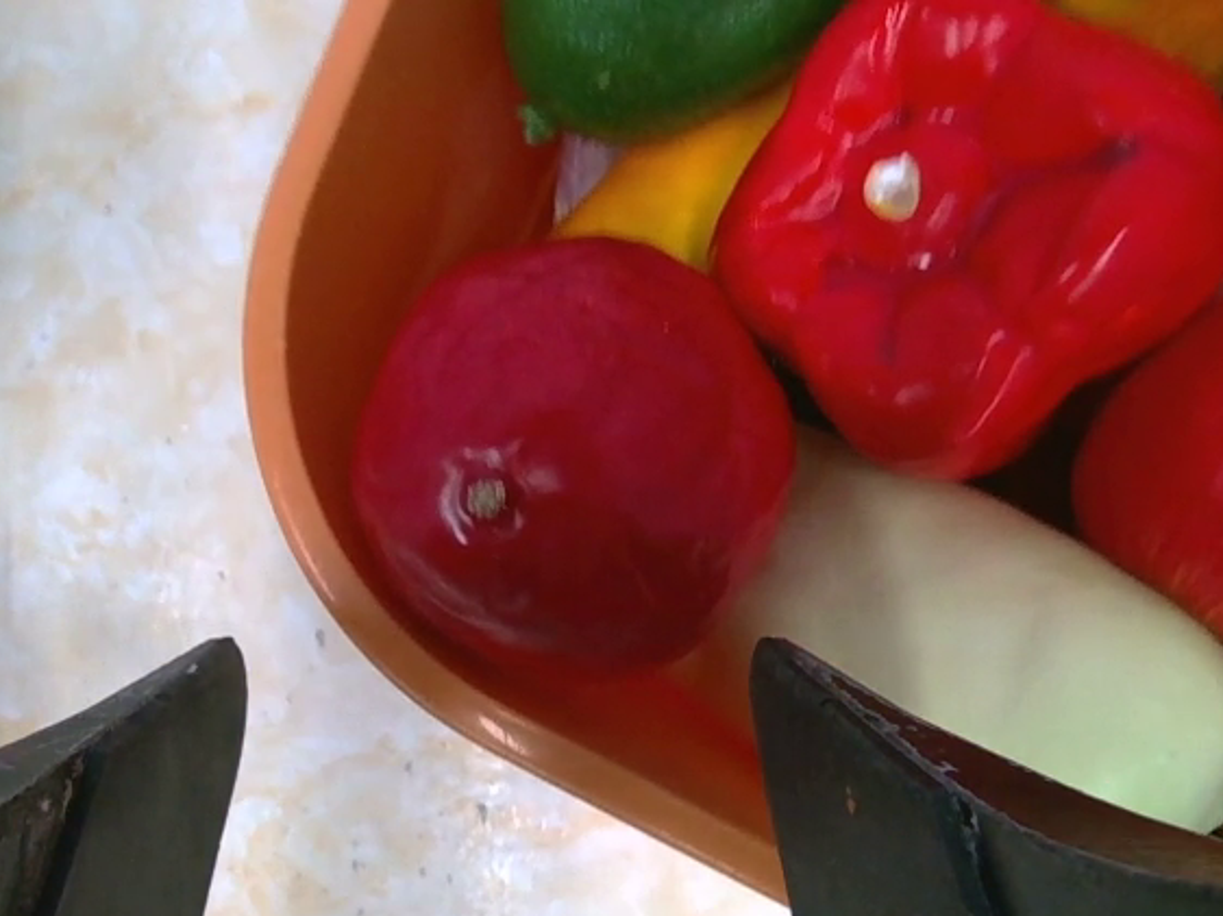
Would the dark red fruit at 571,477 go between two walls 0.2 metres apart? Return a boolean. true
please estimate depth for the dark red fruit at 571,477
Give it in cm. 13.0 centimetres
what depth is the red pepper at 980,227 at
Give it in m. 0.136 metres
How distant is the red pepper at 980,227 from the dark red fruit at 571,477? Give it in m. 0.071 metres
